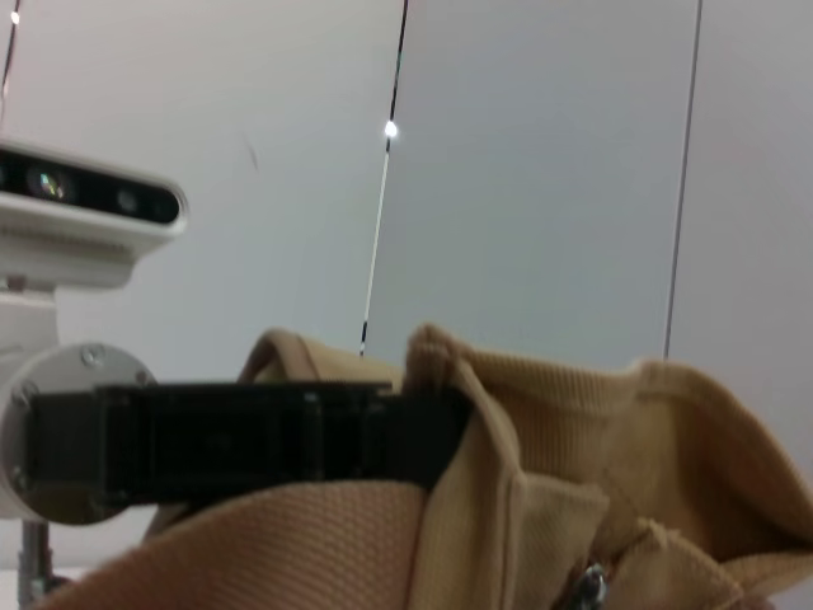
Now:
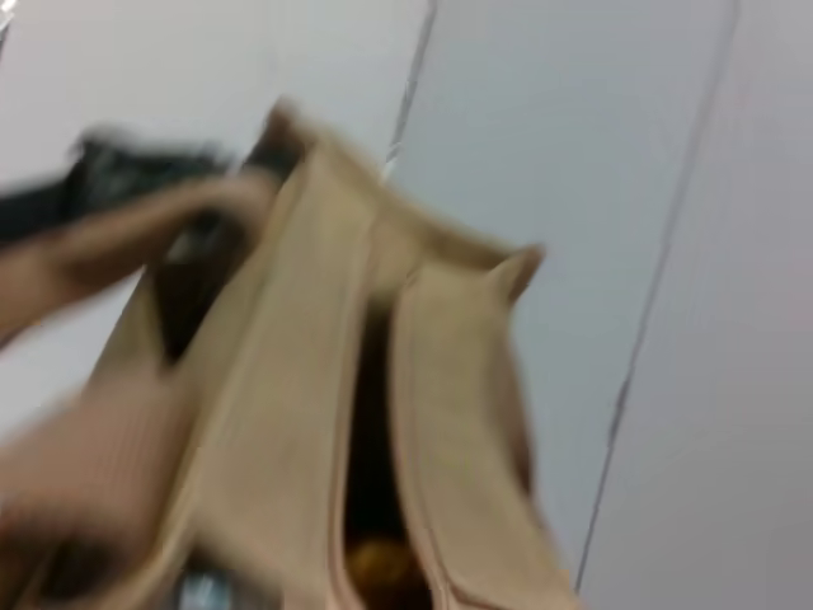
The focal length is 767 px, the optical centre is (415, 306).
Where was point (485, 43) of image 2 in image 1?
[461, 119]
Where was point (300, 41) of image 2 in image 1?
[284, 133]
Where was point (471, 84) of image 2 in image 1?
[452, 157]
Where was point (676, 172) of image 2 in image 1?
[672, 215]
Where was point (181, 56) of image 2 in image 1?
[173, 158]
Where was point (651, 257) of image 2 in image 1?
[661, 296]
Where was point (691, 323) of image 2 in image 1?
[713, 353]
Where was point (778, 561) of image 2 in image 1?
out of view
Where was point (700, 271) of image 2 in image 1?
[713, 303]
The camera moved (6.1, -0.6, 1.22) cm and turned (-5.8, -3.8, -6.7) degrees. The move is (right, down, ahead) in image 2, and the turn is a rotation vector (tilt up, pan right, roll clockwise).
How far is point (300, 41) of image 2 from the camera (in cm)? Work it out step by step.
Match in image 1: (284, 133)
Lens distortion: small
With the camera's turn undone = (284, 133) rotated by (5.8, 3.8, 6.7) degrees = (359, 40)
Disparity in x = 359 - 300 = 59 px
Pixels from centre = 359 - 415 = -56 px
Depth = (focal length · move right - pixels from centre · move ahead) / disparity = (767 · 6.1 - (-56) · 1.22) / 59 = (4678.7 - (-68.32)) / 59 = 4747.02 / 59 = 80.5 cm
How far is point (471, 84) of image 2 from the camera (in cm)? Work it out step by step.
Match in image 1: (452, 157)
Lens distortion: small
With the camera's turn undone = (452, 157) rotated by (5.8, 3.8, 6.7) degrees = (527, 82)
Disparity in x = 527 - 471 = 56 px
Pixels from centre = 527 - 415 = 112 px
Depth = (focal length · move right - pixels from centre · move ahead) / disparity = (767 · 6.1 - 112 · 1.22) / 56 = (4678.7 - 136.64) / 56 = 4542.06 / 56 = 81.1 cm
